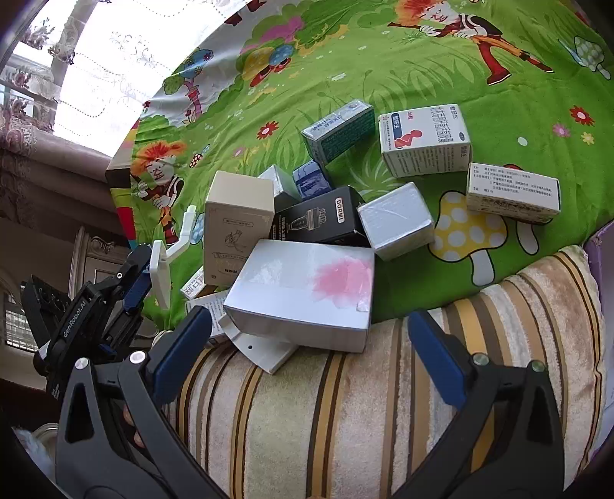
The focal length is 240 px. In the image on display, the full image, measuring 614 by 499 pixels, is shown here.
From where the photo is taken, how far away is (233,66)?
1.260 ft

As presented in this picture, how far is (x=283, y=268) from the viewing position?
6.09 inches

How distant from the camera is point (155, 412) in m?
0.040

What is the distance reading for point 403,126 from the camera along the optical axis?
0.501 ft

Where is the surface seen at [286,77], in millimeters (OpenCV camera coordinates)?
(-41, -275, 334)

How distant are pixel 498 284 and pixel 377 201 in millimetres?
105

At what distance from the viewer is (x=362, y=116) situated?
0.190 metres

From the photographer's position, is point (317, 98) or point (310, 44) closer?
point (317, 98)

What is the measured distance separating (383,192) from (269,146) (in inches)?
6.90

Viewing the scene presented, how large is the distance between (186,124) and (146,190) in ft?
0.574

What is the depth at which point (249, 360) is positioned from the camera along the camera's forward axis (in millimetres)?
173

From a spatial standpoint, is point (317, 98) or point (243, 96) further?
point (243, 96)

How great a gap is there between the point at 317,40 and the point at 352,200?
36.1cm

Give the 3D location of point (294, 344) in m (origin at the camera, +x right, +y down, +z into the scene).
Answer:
(-0.012, 0.076, 0.158)

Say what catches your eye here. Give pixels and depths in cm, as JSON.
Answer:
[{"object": "pink blotch", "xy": [344, 281], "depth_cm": 14.0}, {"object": "striped towel", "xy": [345, 414], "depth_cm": 10.1}]

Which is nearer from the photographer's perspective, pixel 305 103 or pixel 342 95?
pixel 342 95

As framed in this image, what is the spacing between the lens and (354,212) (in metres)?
0.162

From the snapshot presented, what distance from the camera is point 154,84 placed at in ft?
1.474
